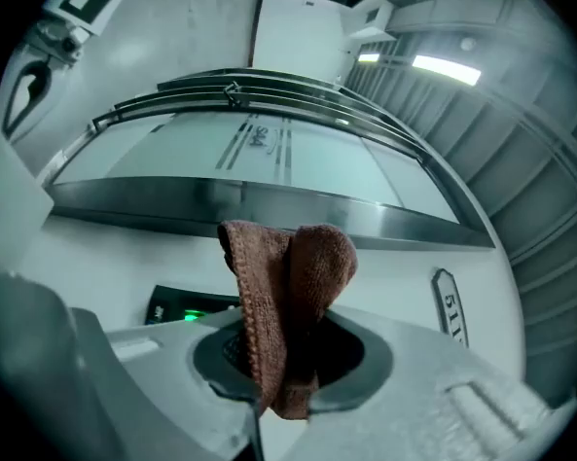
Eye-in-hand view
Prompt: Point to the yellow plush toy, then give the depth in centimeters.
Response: I can't see the yellow plush toy here.

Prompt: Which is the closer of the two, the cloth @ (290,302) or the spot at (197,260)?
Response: The cloth @ (290,302) is closest.

